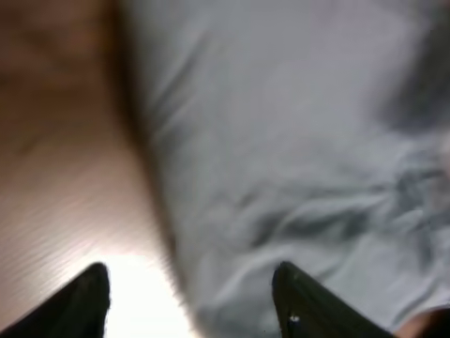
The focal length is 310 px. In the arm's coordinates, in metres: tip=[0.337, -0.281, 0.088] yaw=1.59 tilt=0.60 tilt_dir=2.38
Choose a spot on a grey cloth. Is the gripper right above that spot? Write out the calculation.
Grey cloth: at (301, 184)
Where the gripper would land: (120, 218)
Gap right in the picture ~ 0.143 m
Gap up in the picture ~ 0.017 m
Picture right, in the arm's axes = (cos(yaw), sin(yaw)) = (cos(1.59), sin(1.59)) = (-0.019, 1.000)
Picture up, in the arm's axes = (-sin(yaw), cos(yaw)) = (-1.000, -0.019)
Move = gap right * picture right + gap up * picture up = 0.143 * (-0.019, 1.000) + 0.017 * (-1.000, -0.019) = (-0.020, 0.143) m
New position = tip + move = (0.337, -0.281) + (-0.020, 0.143) = (0.317, -0.138) m
Length of the move = sqrt((-0.020)**2 + 0.143**2) = 0.144 m
Lined up (within 0.02 m)? 0.144 >= 0.02, so no
